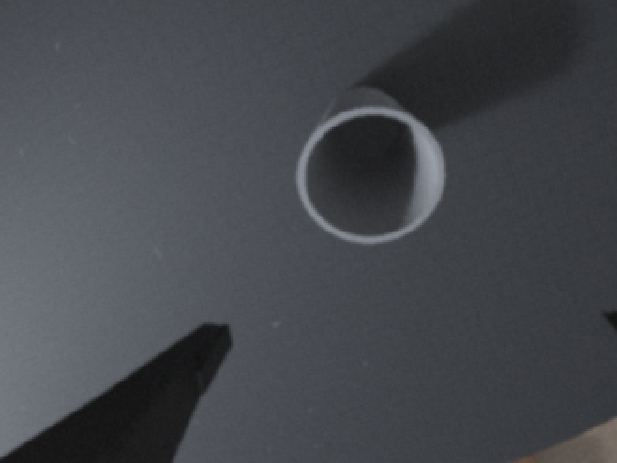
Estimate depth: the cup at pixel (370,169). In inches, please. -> 10.5
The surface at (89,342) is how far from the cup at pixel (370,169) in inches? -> 11.6
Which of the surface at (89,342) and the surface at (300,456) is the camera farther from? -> surface at (300,456)
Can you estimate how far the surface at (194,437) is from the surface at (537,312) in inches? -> 13.9
